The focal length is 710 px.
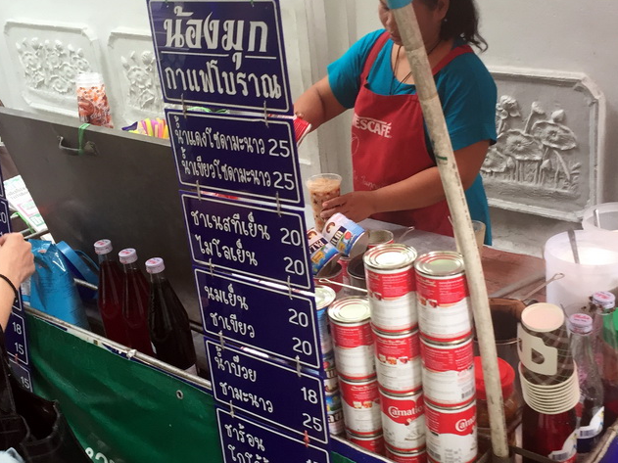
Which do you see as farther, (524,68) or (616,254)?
(524,68)

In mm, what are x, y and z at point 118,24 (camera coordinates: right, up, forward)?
(-1071, 1161, 4012)

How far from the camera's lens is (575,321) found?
1.06 meters

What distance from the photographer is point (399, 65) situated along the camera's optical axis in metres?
2.15

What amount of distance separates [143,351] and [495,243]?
6.53 feet

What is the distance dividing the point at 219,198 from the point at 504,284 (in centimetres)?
75

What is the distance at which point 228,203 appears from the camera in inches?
42.3

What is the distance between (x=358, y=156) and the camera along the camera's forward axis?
2293 mm

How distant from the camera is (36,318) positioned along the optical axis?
1.69 metres

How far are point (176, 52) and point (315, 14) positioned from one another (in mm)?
2308

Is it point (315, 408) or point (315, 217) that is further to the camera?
point (315, 217)

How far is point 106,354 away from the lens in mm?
1504

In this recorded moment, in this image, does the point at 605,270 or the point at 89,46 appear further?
the point at 89,46

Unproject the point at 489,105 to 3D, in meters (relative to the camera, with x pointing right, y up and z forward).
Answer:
(0.51, 0.35, 1.97)

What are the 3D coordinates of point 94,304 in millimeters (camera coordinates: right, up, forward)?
(-528, -181, 1757)

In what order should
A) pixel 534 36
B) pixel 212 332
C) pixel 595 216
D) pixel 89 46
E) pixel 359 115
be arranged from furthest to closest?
pixel 89 46 > pixel 534 36 > pixel 359 115 > pixel 595 216 > pixel 212 332

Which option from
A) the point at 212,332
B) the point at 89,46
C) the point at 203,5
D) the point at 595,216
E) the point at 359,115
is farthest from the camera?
the point at 89,46

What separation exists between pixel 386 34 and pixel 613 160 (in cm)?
110

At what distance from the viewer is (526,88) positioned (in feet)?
9.13

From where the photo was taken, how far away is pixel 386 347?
996mm

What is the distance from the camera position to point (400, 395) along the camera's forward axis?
3.33 ft

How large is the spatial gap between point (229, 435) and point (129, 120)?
334 centimetres

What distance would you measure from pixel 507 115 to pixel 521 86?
130 millimetres
